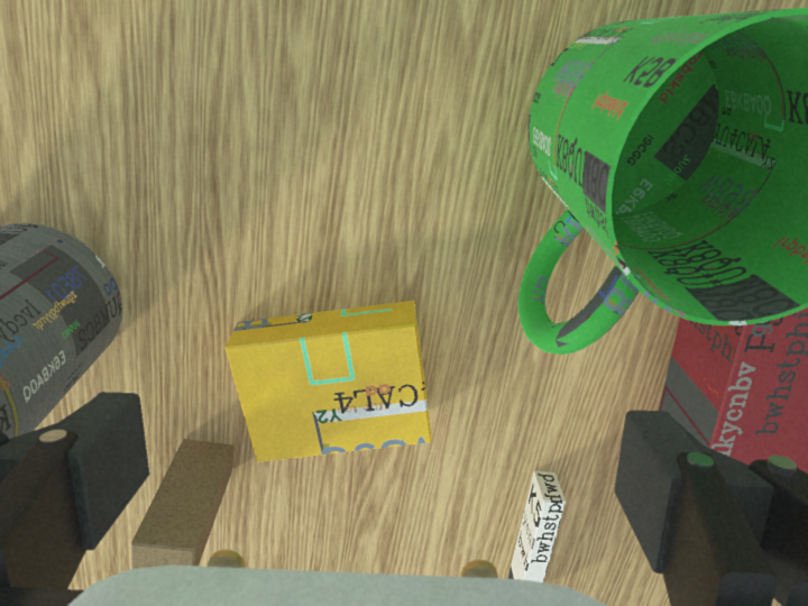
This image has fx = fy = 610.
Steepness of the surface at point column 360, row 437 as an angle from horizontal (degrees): 0
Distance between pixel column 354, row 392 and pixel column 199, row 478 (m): 0.08
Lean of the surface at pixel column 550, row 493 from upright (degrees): 0
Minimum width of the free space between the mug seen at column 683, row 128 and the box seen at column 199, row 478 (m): 0.15
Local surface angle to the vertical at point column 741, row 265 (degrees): 1
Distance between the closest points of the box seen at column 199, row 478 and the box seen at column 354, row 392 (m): 0.02
